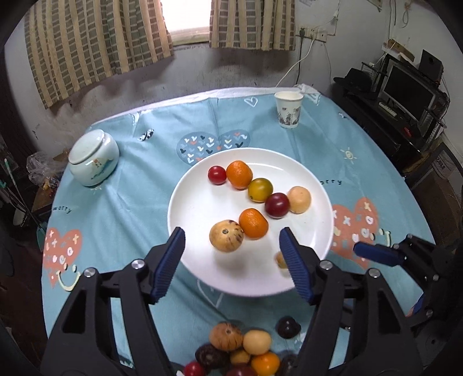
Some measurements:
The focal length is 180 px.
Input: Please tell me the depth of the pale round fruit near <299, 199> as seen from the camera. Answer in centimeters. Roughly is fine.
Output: about 26 centimeters
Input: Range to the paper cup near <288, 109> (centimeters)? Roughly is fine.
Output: about 38 centimeters
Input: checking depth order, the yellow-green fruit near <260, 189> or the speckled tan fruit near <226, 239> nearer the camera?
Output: the speckled tan fruit
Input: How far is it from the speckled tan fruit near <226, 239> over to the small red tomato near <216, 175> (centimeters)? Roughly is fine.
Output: about 11 centimeters
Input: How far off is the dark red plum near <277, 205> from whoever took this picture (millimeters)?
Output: about 250 millimeters
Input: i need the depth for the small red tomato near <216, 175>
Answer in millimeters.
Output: about 295 millimeters
